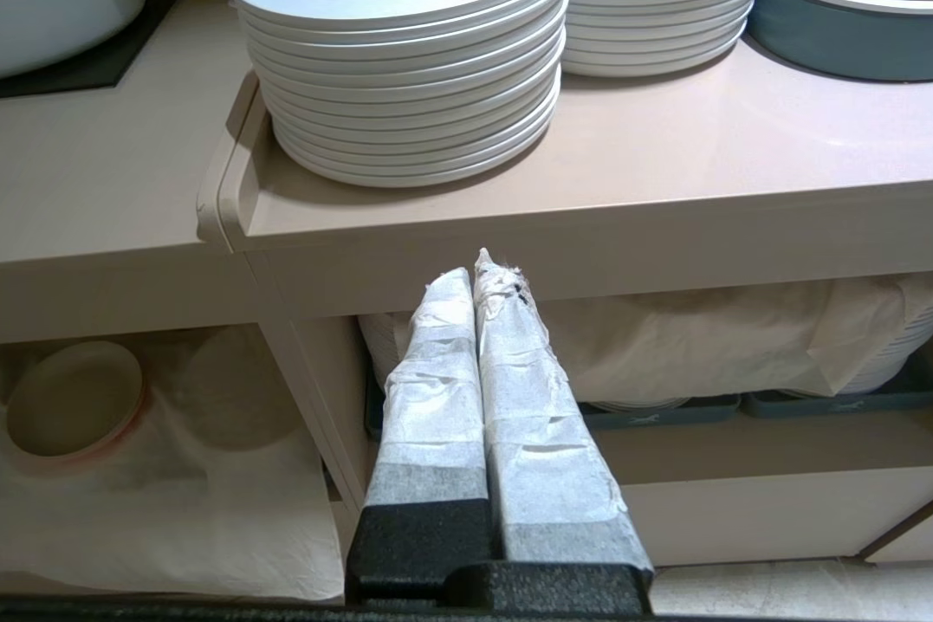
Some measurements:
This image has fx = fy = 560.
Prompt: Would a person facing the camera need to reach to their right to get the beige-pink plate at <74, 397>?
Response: Yes

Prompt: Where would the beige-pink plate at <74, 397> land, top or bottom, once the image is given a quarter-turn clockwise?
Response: Top

